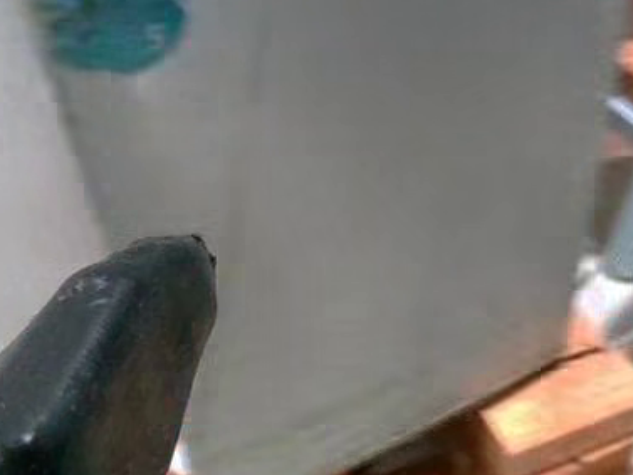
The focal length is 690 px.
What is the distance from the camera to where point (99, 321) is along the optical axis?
72 millimetres

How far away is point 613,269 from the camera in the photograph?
3.969ft

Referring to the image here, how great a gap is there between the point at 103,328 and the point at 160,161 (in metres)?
0.392

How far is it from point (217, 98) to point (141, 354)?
1.254ft

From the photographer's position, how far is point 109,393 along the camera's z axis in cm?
6.8

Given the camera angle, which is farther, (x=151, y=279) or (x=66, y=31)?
(x=66, y=31)

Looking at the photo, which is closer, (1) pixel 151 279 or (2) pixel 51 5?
(1) pixel 151 279

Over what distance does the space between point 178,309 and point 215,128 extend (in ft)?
1.238

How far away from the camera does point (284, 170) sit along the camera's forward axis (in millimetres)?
493

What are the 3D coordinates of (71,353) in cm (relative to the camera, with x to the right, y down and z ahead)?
(-2.3, 1.1, 6.8)

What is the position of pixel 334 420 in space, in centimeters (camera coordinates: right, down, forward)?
(1.9, 18.4, 68.8)

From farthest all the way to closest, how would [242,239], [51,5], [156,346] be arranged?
[242,239] > [51,5] > [156,346]

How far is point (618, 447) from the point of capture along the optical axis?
828mm

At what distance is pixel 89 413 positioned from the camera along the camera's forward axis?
64 mm

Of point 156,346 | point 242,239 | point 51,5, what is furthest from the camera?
point 242,239

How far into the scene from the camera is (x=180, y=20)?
1.326 feet

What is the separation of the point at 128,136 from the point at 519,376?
575 mm

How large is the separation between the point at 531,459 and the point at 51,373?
808 mm

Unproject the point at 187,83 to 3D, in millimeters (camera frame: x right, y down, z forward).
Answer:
(-79, -95, 428)

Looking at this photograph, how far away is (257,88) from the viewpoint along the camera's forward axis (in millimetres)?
449

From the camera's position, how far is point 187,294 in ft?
0.297

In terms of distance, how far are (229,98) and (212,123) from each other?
0.065 ft
